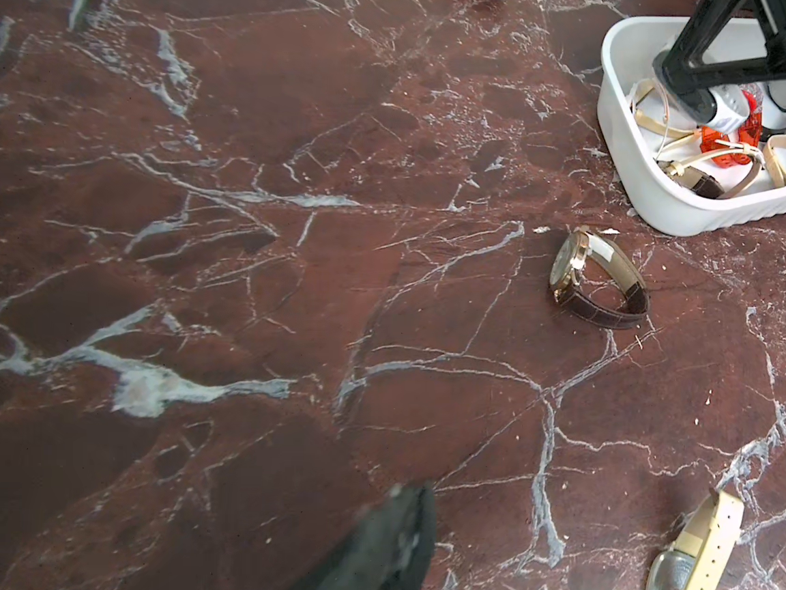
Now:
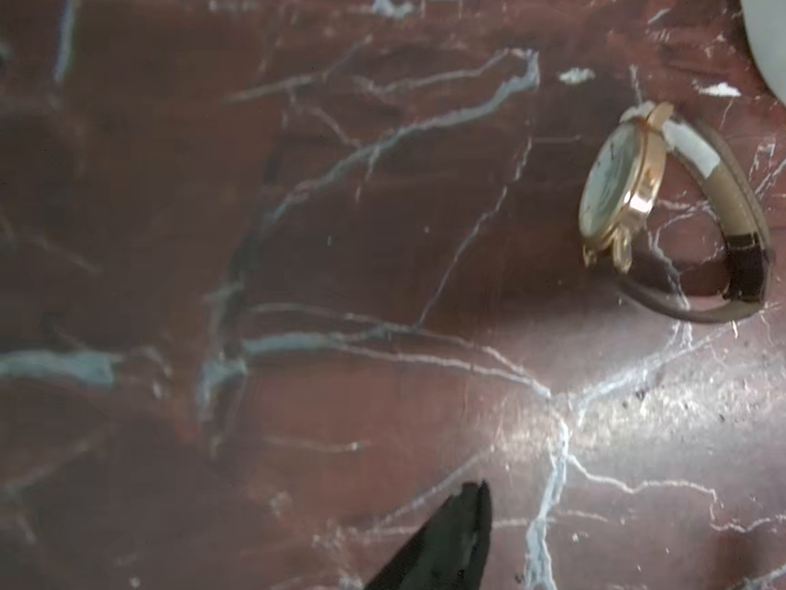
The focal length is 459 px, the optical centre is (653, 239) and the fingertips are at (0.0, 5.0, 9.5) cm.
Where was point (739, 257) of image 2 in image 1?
[632, 295]
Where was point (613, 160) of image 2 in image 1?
[564, 250]
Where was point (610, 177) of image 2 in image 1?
[563, 256]
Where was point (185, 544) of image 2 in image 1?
[308, 507]
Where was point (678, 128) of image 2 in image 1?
[591, 236]
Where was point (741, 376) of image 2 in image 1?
[650, 371]
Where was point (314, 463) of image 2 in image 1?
[398, 442]
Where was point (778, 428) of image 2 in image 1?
[678, 402]
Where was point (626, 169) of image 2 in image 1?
[570, 250]
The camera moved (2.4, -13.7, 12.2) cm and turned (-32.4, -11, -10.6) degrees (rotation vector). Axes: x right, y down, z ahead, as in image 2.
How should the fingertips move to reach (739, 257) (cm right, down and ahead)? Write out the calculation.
Match in image 1: (632, 295)
Lens distortion: small
Without the rotation = (632, 295) rotated by (32.4, 11, 10.6) degrees = (740, 24)
Shift in y = 24 - 257 = -233 px
Pixels from centre = 24 - 239 = -215 px
Depth = (focal length × move down - pixels from centre × move ahead) / shift = (459 × (-13.7) - (-215) × 12.2) / (-233) = (-6288.3 - (-2623)) / (-233) = -3665.3 / (-233) = 15.7 cm
Right of the camera = (x - centre x) × depth / focal length = (739 - 653) × 15.7 / 459 = 2.9 cm
Down from the camera = (y - centre y) × depth / focal length = (257 - 239) × 15.7 / 459 = 0.6 cm
From the fingertips = (right, down, depth) - fingertips = (2.9, 0.6, 15.7) - (0.0, 5.0, 9.5) = (2.9, -4.4, 6.2) cm
Would the fingertips close on that exact spot? no
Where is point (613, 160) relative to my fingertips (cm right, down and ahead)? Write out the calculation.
Match in image 1: (564, 250)
Lens distortion: small
Without the rotation = (564, 250) rotated by (32.4, 11, 10.6) degrees = (674, -45)
Shift in y = -45 - 160 = -205 px
Pixels from centre = -45 - 239 = -284 px
Depth = (focal length × move down - pixels from centre × move ahead) / shift = (459 × (-13.7) - (-284) × 12.2) / (-205) = (-6288.3 - (-3464.8)) / (-205) = -2823.5 / (-205) = 13.8 cm
Right of the camera ≈ -1.2 cm
Down from the camera ≈ -2.2 cm
From the fingertips = (right, down, depth) - fingertips = (-1.2, -2.2, 13.8) - (0.0, 5.0, 9.5) = (-1.2, -7.2, 4.3) cm
Would the fingertips close on that exact spot? no
